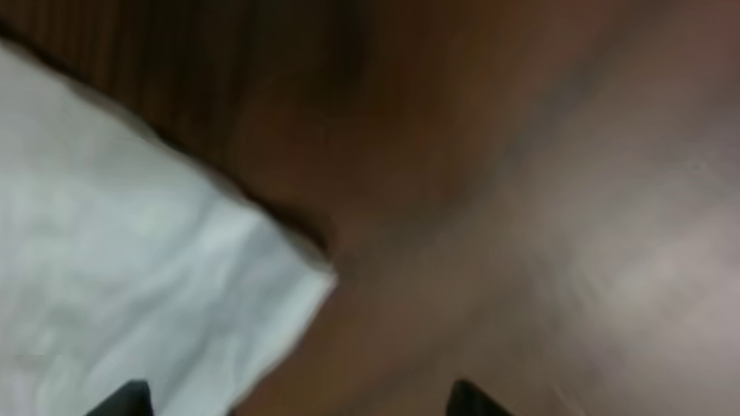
### Give me the range from the camera to the point at (291, 22). Use mm.
~109 millimetres

### i need the depth for the point at (50, 89)
Use mm.
~123 millimetres

### What's the depth of the point at (577, 197) in this frame in mm?
~114 millimetres

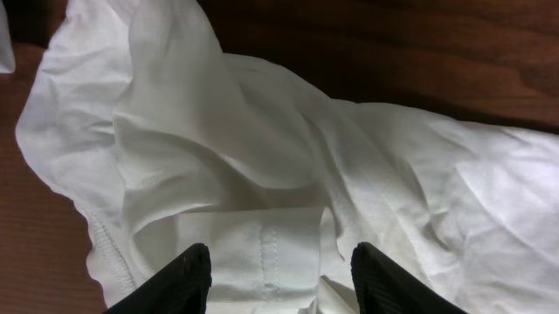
### Give me the range from the camera to the point at (88, 119). Use mm.
~129 millimetres

### i need the depth for the point at (21, 241)
Use mm.
~169 millimetres

### What's the depth of the point at (59, 200) in this frame in mm?
~159 millimetres

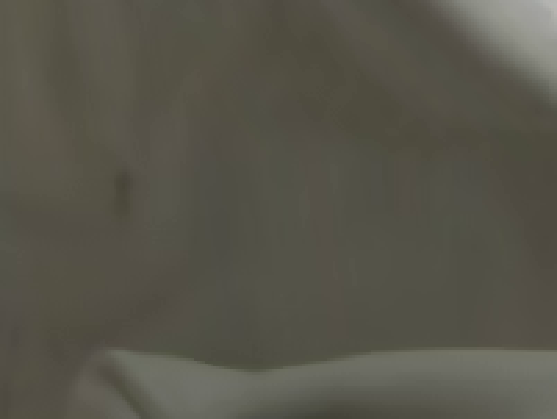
### Give me the range from the camera to the point at (303, 278). Use mm.
~198 millimetres

### i need the depth for the point at (90, 190)
Use mm.
~182 millimetres

### What's the depth of the point at (6, 240) in this frame in mm?
~177 millimetres

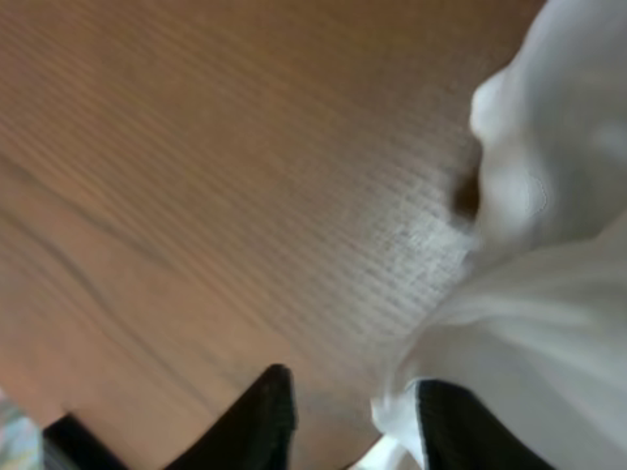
### Give me the range from the camera to the point at (114, 260). Use mm.
~243 millimetres

### i need the depth for the point at (163, 250)
Use mm.
~216 millimetres

### What's the depth of the point at (520, 226) in this frame in mm?
~116 millimetres

